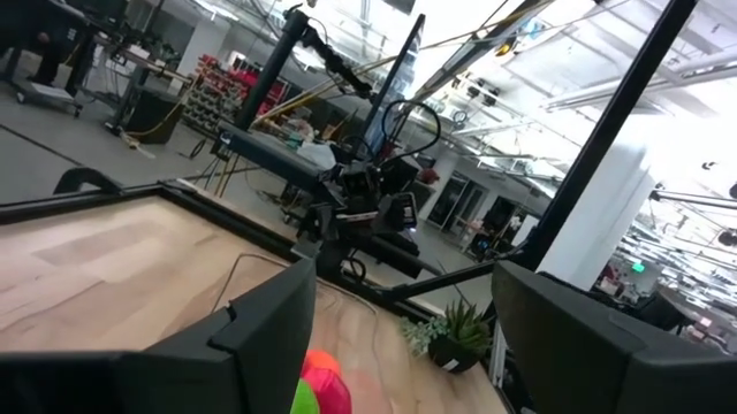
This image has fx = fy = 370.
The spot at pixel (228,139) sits 891 millimetres from the camera.
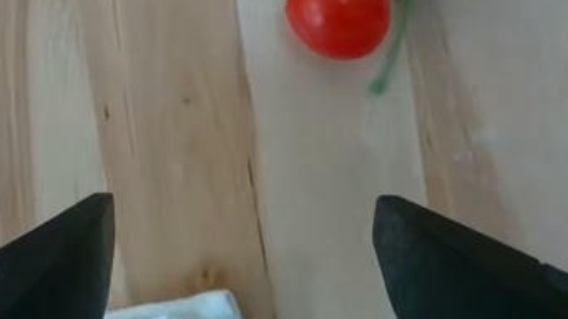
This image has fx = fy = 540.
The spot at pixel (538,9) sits 155 millimetres from the camera.
